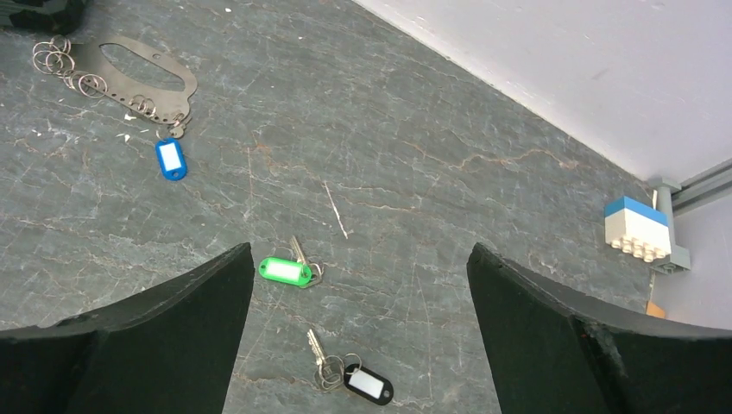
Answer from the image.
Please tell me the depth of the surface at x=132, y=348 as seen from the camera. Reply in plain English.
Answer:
That's 71 millimeters.
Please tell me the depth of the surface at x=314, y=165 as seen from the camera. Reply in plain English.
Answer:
That's 409 millimeters.
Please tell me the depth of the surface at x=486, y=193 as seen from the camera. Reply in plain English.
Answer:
That's 453 millimeters.
